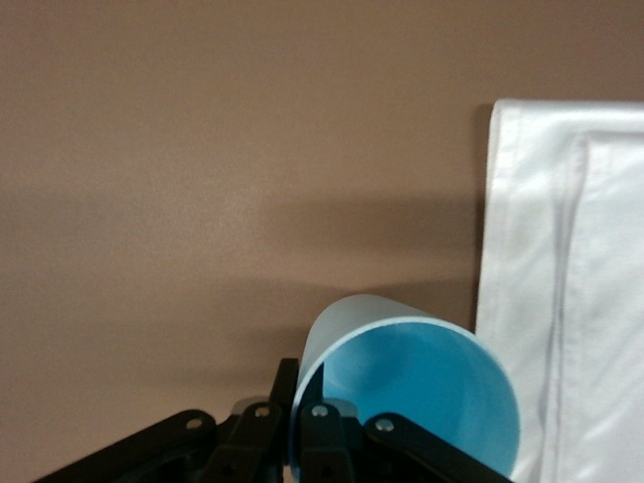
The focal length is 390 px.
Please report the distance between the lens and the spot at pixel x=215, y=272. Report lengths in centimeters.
About 21.6 centimetres
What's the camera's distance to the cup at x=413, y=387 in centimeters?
About 19.8 centimetres
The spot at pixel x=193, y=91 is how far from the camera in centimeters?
About 21.0 centimetres
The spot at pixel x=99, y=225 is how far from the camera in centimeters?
About 21.5 centimetres
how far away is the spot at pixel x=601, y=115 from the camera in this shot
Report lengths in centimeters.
About 20.4 centimetres
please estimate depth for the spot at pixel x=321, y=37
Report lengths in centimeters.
About 20.7 centimetres
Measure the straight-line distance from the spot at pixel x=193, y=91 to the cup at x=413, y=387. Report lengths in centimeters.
About 19.5 centimetres
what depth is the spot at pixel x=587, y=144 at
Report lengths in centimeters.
About 20.4 centimetres
